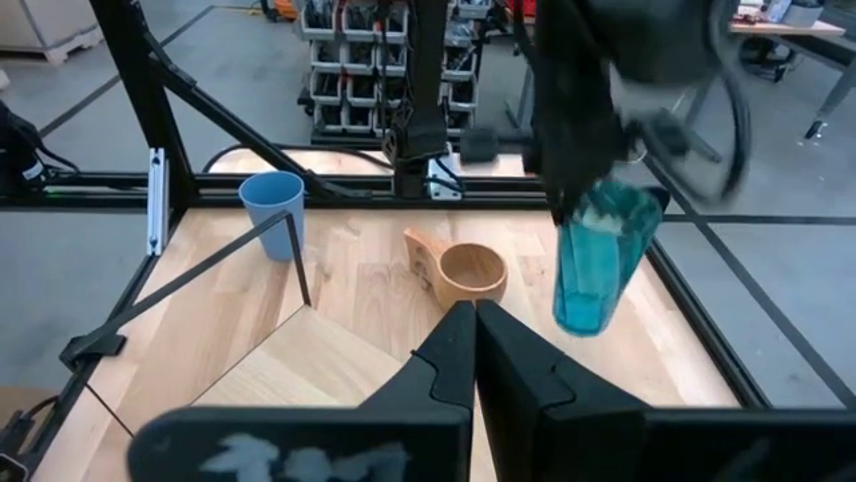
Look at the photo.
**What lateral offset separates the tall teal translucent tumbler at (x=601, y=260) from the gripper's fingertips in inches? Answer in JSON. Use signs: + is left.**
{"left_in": -6.2}

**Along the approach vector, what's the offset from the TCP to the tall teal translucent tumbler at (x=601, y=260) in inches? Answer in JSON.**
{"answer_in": 11.7}

